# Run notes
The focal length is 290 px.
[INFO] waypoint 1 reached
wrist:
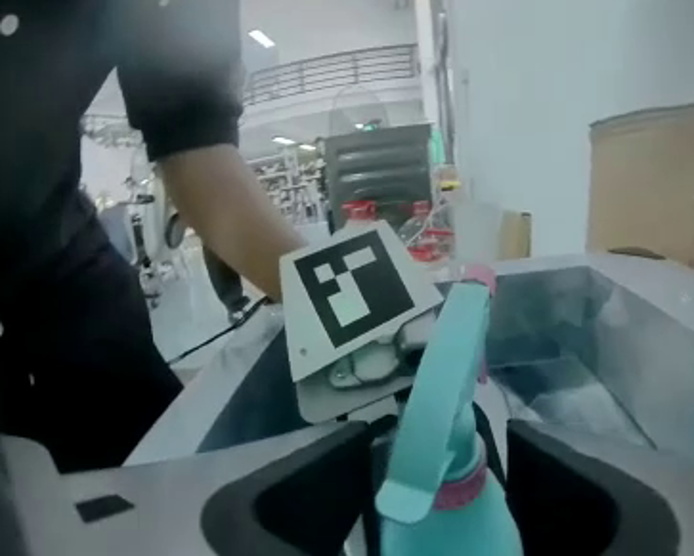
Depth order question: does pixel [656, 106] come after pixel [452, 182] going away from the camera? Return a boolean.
False
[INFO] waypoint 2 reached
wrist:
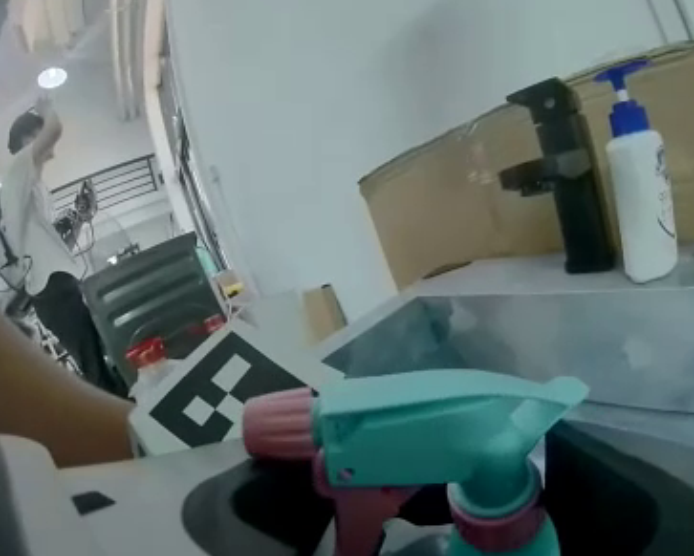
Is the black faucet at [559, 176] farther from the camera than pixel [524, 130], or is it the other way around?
Pixel [524, 130].
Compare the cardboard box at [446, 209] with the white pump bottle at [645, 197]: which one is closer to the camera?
The white pump bottle.
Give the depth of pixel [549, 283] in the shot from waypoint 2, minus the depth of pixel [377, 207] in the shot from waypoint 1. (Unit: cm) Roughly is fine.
-107 cm.
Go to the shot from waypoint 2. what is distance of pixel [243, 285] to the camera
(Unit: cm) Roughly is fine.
207 cm.
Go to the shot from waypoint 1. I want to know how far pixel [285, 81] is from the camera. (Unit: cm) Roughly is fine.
513 cm.
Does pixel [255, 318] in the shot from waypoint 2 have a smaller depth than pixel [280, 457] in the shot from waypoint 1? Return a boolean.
False
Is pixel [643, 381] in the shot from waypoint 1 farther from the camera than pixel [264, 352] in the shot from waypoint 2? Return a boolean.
True
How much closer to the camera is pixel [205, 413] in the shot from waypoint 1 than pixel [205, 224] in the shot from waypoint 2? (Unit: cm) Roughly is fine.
403 cm.
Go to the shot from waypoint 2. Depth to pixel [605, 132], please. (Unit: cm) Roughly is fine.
21 cm.
